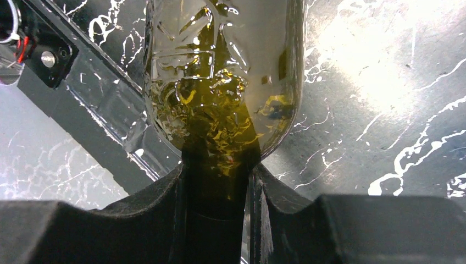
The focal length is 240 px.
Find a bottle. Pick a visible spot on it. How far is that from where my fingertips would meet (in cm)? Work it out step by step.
Where the fingertips would meet: pixel (220, 162), depth: about 14.9 cm
Bottle: pixel (223, 55), depth: about 8.9 cm
Forward = object depth - fingertip depth = 8.9 - 14.9 = -6.0 cm
Right of the fingertips: about 0.4 cm
Down from the fingertips: about -4.7 cm
Straight-line distance = sqrt(forward^2 + right^2 + down^2) = sqrt((-6.0)^2 + 0.4^2 + (-4.7)^2) = 7.6 cm
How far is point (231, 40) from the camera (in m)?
0.088
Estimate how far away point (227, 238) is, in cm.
11.1
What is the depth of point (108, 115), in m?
0.308
